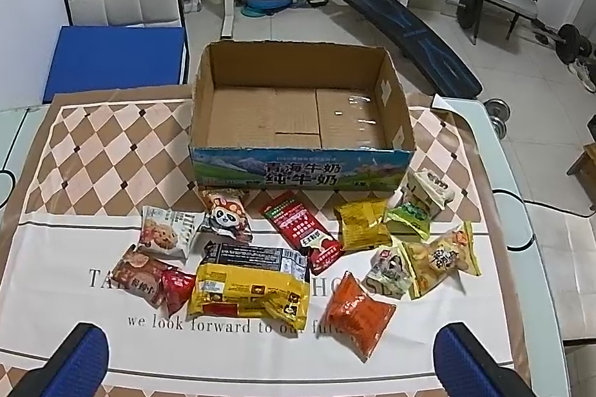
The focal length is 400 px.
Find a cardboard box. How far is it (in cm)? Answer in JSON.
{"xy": [283, 113], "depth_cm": 68.6}
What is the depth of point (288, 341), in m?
0.490
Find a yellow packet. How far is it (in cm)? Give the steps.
Location: (361, 220)
Endpoints: (359, 201), (367, 248)
Size in pixels = √((367 - 359)² + (248 - 201)²) = 48 px
True size ≈ 7.2 cm
Depth = focal length × true size / size in pixels = 400 × 7.2 / 48 = 60.0 cm
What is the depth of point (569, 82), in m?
1.962
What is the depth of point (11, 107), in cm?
87.2
